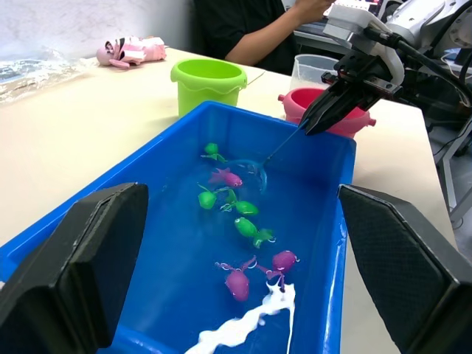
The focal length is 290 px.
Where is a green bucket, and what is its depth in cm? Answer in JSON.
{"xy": [203, 79], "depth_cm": 43.1}
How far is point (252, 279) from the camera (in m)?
0.241
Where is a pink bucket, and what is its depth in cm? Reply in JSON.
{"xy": [296, 105], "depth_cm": 37.4}
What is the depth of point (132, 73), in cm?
73.7
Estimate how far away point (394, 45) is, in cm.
26.5
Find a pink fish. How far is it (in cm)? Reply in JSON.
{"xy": [225, 176], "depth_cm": 34.9}
